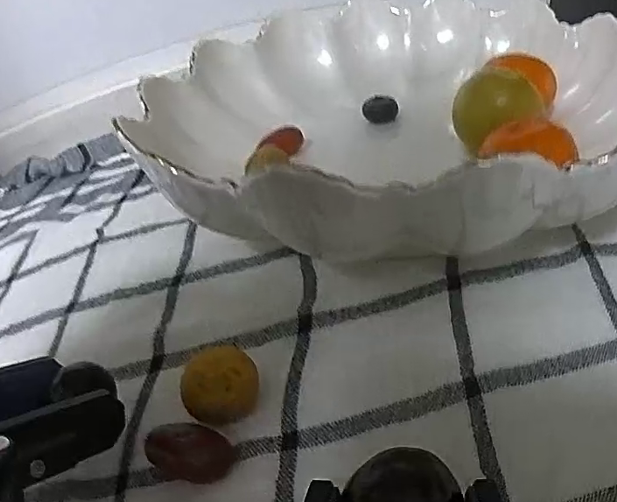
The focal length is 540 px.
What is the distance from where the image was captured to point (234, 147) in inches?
12.29

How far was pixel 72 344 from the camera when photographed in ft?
0.760

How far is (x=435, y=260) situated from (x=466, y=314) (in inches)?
1.42

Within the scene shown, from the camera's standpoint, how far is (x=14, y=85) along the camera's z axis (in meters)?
0.422

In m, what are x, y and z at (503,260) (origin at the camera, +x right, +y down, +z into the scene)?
(0.080, 0.003, 0.214)

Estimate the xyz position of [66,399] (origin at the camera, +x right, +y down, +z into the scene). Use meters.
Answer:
(-0.081, 0.044, 0.159)

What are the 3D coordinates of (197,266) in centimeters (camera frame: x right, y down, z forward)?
(-5.3, 0.6, 25.6)

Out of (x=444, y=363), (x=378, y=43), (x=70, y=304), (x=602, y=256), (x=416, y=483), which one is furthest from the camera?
(x=378, y=43)

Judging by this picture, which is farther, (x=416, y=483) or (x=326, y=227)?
(x=326, y=227)

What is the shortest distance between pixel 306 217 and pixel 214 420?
0.238ft

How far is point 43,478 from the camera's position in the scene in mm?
125

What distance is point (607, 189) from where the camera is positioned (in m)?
0.173

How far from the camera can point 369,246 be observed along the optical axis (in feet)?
0.629

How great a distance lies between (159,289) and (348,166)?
0.118m

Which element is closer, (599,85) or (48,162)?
(599,85)

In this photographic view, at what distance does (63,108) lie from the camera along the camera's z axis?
1.405ft

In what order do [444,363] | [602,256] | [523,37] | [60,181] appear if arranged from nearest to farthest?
[444,363] → [602,256] → [523,37] → [60,181]

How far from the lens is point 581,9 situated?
0.321 metres

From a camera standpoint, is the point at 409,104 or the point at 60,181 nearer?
the point at 409,104

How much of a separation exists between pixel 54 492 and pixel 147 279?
115mm

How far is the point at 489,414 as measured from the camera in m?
0.156

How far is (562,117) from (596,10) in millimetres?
103

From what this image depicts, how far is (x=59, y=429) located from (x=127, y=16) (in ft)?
1.224
